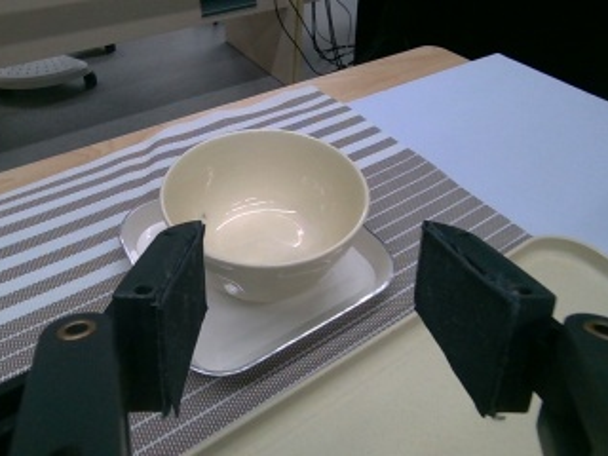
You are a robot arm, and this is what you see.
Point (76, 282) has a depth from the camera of 263 millimeters.
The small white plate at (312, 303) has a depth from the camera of 264 millimeters.
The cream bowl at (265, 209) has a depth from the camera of 294 millimeters.
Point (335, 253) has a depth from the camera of 217 millimeters.
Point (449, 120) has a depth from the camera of 437 millimeters.
